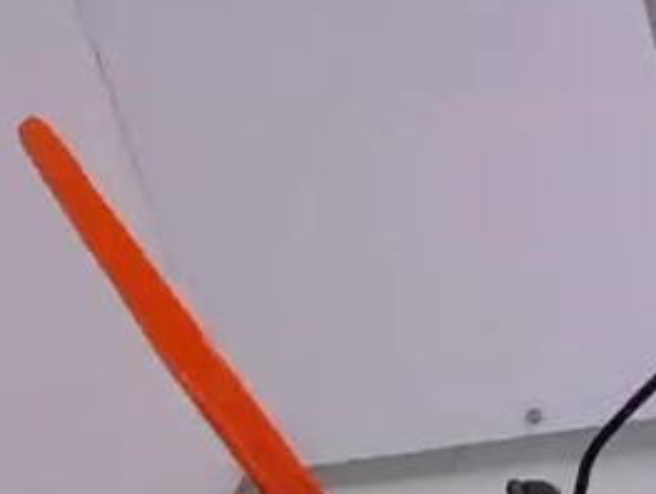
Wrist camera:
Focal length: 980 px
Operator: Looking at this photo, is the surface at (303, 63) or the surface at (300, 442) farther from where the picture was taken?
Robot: the surface at (300, 442)
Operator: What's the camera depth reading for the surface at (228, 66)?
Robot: 33.1 inches
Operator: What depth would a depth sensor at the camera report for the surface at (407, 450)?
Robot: 37.7 inches
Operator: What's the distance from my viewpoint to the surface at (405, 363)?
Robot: 36.3 inches
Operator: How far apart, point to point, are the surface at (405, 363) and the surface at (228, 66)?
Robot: 12.5 inches
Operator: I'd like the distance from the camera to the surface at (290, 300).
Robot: 36.2 inches
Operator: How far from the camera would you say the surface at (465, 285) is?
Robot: 34.6 inches
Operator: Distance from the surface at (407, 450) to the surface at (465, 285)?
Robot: 7.3 inches
